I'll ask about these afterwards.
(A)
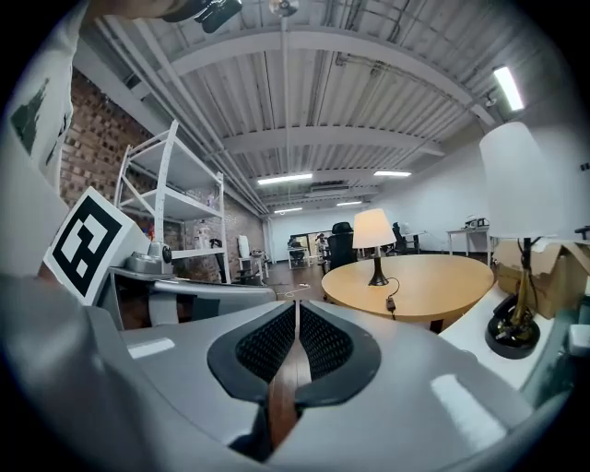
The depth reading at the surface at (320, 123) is 210 cm.
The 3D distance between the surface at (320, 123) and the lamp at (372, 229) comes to 244 cm.
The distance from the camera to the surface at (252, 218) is 509 cm.
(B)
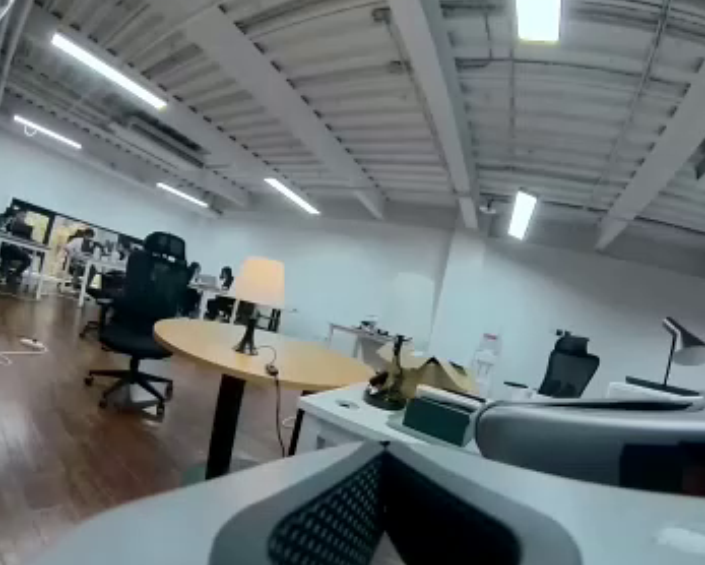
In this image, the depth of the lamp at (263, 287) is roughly 108 cm.
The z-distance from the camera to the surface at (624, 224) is 278 cm.
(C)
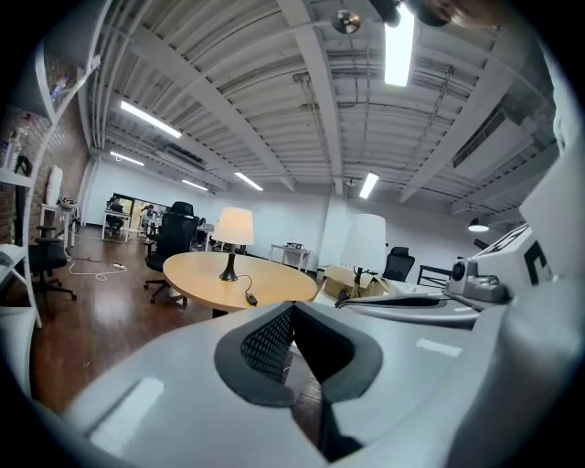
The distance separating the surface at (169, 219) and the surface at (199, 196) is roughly 489 cm.
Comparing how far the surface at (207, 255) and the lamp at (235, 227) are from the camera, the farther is the surface at (207, 255).
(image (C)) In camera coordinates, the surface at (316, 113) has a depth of 175 cm.
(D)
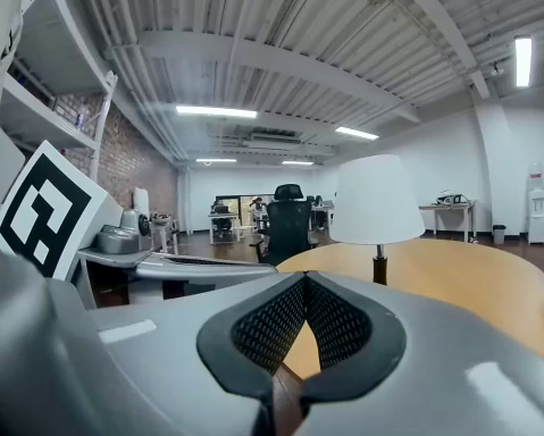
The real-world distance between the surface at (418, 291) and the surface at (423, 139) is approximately 408 cm.
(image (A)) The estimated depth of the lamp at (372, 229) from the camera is 57 cm.
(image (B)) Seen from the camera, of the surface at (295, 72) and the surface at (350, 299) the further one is the surface at (350, 299).
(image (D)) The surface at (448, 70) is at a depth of 115 cm.
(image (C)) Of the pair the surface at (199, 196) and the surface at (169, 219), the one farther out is the surface at (199, 196).
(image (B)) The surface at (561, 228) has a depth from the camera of 391 cm.
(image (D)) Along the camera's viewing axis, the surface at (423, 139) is 256 cm out.
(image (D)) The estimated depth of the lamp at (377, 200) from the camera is 27 cm.
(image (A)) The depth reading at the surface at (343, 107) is 173 cm.
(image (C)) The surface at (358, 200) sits 397 cm from the camera.
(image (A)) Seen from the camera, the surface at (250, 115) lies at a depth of 174 cm.
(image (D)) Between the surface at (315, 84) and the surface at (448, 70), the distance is 237 cm.
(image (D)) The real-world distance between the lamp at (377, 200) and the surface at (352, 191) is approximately 5 cm.
